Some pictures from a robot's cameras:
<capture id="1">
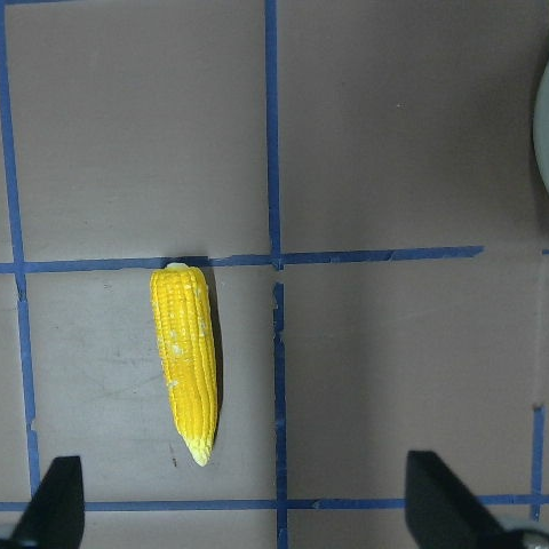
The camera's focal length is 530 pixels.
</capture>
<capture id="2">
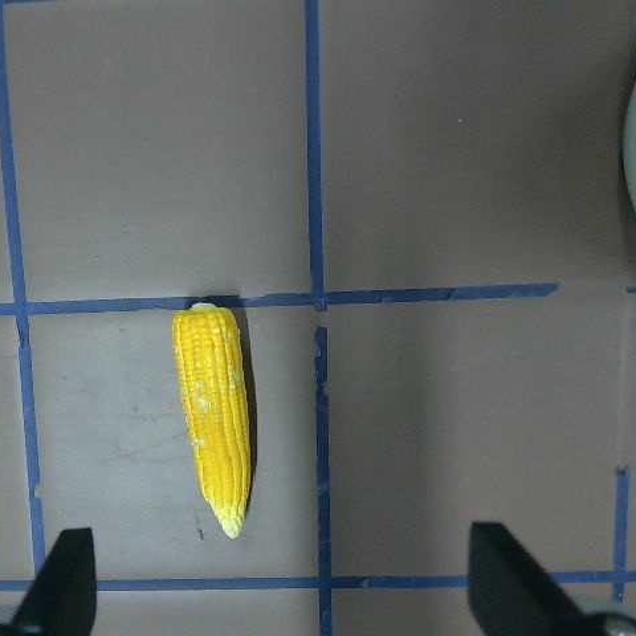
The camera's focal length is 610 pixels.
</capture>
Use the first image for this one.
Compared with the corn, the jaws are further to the right in the image.
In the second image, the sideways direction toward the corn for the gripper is left.
